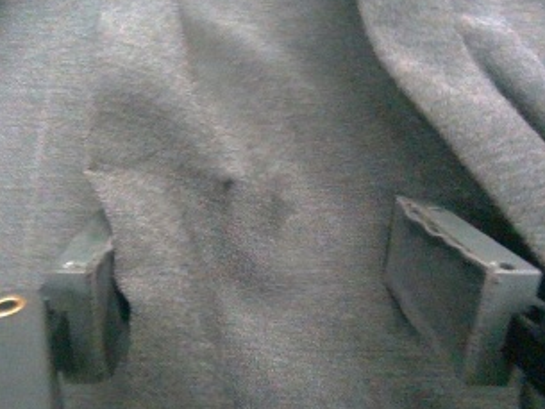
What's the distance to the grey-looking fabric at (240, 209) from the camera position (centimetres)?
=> 10.6 centimetres
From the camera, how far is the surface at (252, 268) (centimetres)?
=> 10.4 centimetres
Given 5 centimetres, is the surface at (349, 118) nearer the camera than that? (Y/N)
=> N
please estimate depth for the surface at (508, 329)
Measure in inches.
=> 2.8 inches
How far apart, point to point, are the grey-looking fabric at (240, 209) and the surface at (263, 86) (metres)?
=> 0.048 metres
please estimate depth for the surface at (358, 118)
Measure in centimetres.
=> 13.2 centimetres
